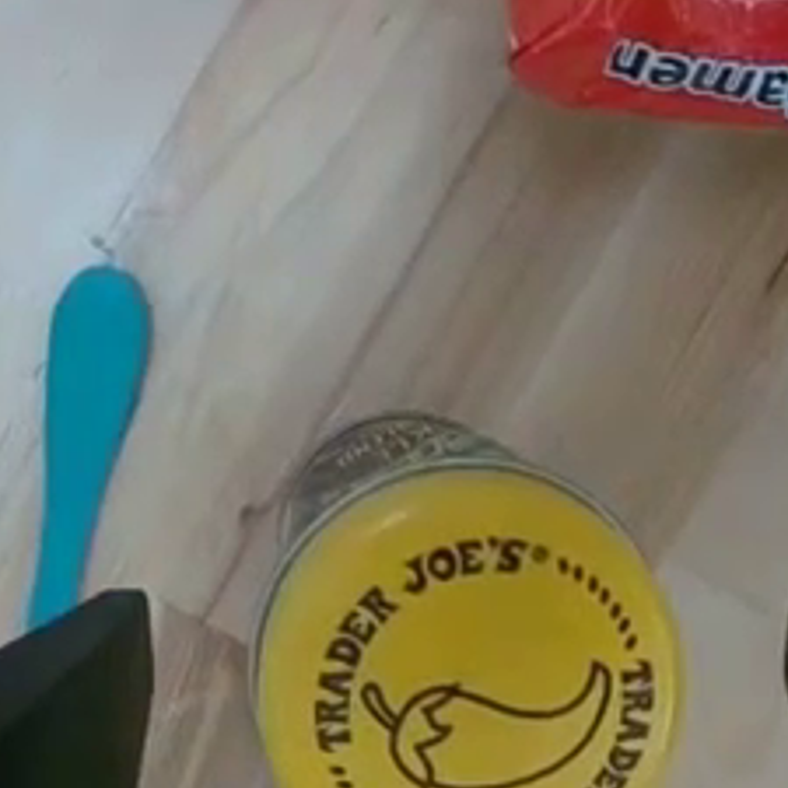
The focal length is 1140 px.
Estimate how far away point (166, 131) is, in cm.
22.4
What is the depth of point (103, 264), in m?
0.225
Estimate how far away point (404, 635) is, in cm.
12.2
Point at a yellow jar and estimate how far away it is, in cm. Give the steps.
Pixel: (467, 656)
Endpoints: (264, 616), (674, 709)
Size in the image = √((674 − 264)² + (709 − 616)²) = 420 px
True size ≈ 4.7 cm
Distance = focal length × true size / size in the image = 1140 × 4.7 / 420 = 12.8 cm
